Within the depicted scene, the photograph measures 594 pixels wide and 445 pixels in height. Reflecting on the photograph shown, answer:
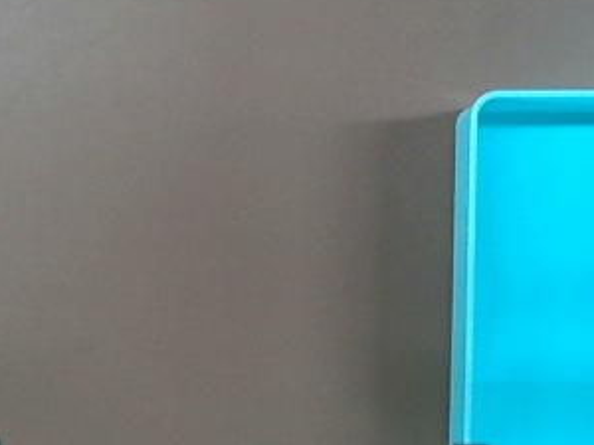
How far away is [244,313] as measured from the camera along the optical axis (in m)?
0.552

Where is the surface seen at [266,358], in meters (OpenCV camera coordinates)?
(-0.022, 0.098, 0.557)

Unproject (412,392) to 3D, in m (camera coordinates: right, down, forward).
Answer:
(0.083, 0.121, 0.558)

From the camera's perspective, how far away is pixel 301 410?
0.562 meters

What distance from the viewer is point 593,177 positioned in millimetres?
533

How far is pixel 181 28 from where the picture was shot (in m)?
0.522

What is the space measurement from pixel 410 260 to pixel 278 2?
0.660 ft

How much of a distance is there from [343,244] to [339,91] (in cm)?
10.7

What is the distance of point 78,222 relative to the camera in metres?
0.544

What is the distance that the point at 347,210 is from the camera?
538 millimetres

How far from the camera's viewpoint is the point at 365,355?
1.819ft

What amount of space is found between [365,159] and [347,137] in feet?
0.064

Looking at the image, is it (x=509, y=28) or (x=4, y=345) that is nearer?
(x=509, y=28)

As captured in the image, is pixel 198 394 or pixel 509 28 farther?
pixel 198 394

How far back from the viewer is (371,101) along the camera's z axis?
0.526 metres

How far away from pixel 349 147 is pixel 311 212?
0.173ft

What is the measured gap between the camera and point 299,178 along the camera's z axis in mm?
536

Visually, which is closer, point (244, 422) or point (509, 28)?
point (509, 28)

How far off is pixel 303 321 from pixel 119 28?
24.3 centimetres

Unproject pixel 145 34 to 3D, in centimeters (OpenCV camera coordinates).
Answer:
(-10.5, -13.1, 52.3)

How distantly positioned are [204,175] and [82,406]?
0.637ft
